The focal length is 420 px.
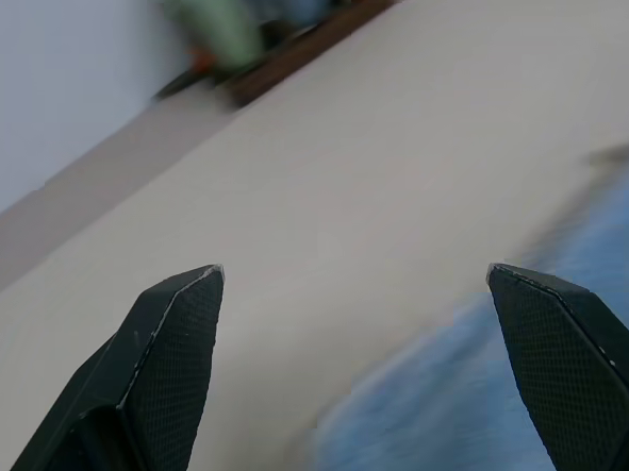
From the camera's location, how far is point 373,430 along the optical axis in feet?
0.49

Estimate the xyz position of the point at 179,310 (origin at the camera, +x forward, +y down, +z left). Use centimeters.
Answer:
(7.5, 1.3, 2.4)

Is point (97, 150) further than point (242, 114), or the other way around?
point (97, 150)

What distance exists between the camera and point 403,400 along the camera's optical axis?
0.498ft

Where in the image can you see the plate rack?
(284, 29)

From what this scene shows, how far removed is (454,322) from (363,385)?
4.4cm

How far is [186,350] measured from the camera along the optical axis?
0.08 m

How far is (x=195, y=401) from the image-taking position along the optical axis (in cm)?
8.0

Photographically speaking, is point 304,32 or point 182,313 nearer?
point 182,313

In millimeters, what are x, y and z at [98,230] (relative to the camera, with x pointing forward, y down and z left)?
(389, -5, 200)

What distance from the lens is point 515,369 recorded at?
9.0cm

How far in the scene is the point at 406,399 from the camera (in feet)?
0.50

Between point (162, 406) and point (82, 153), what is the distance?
23.14 inches

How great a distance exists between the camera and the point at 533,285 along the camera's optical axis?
0.268 feet

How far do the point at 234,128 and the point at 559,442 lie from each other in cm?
38.1

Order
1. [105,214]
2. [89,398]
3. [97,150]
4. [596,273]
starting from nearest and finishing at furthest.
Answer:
[89,398] < [596,273] < [105,214] < [97,150]

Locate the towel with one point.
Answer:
[477, 410]

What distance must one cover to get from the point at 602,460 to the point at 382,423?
0.317ft

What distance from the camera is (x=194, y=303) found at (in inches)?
3.29
